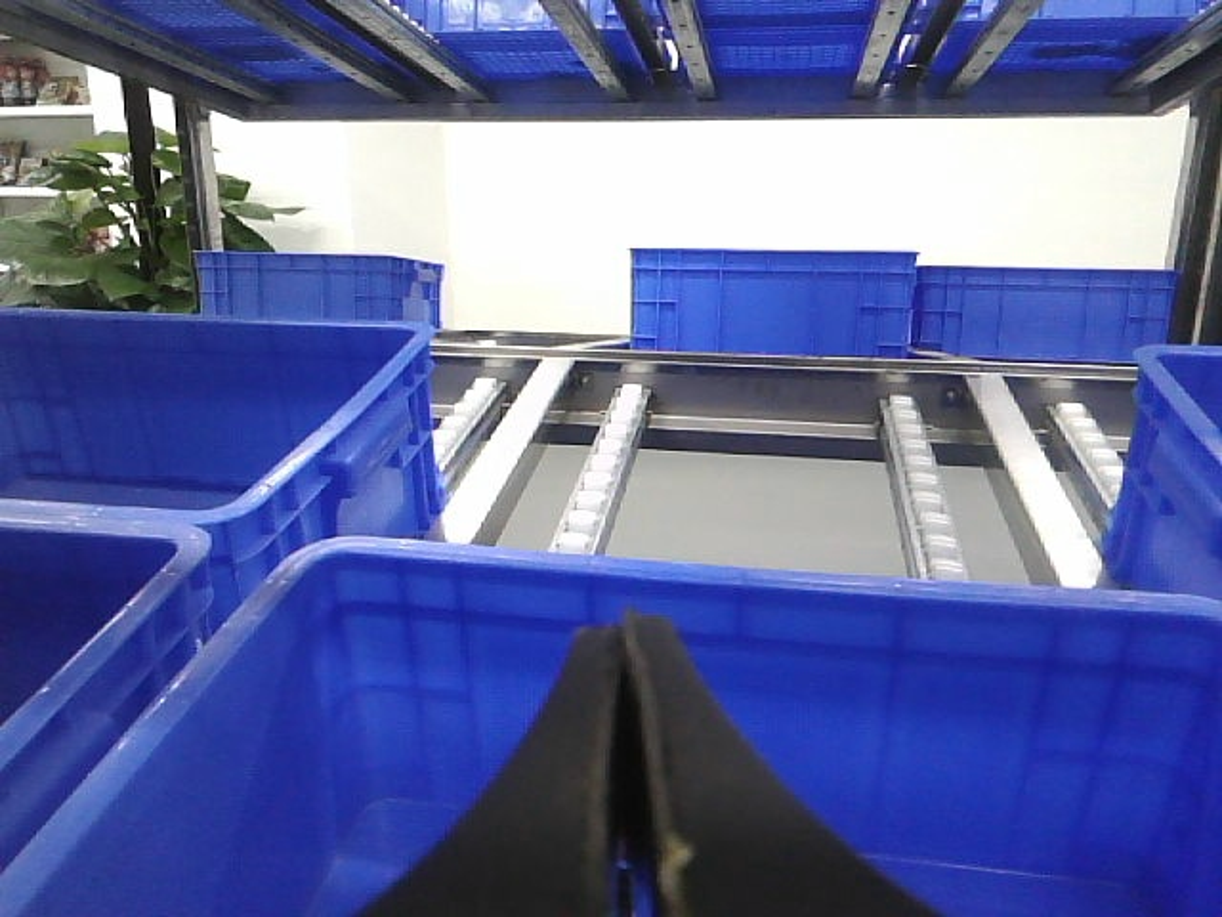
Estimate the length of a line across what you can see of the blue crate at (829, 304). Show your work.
Actual size ≈ 38.5 cm
Edges: (632, 300), (909, 304)
Apparent size = √((909 − 632)² + (304 − 300)²) = 277 px
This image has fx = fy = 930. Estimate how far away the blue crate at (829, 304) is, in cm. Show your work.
Distance from the camera = focal length × actual size ÷ apparent size = 930 × 38.5 ÷ 277 = 129.3 cm
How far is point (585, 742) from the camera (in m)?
0.085
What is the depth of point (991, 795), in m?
0.434
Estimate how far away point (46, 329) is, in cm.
79.9
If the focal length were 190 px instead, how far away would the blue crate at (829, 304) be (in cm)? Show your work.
Distance from the camera = focal length × actual size ÷ apparent size = 190 × 38.5 ÷ 277 = 26.4 cm
